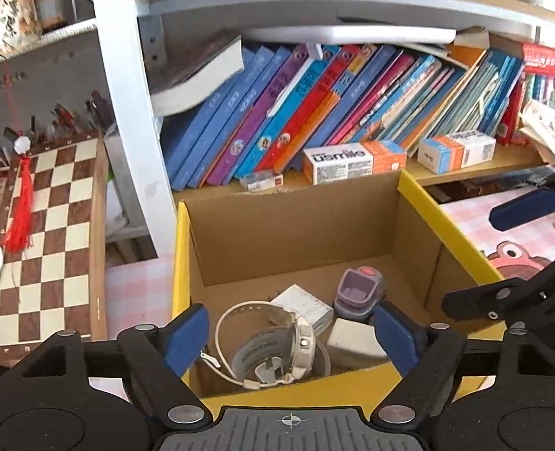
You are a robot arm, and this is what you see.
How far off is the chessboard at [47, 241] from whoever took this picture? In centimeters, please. 34.3
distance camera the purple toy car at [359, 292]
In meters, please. 0.346
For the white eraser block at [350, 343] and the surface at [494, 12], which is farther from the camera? surface at [494, 12]
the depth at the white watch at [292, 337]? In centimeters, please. 28.2
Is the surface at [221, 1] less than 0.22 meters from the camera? no
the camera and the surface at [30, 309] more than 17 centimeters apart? yes
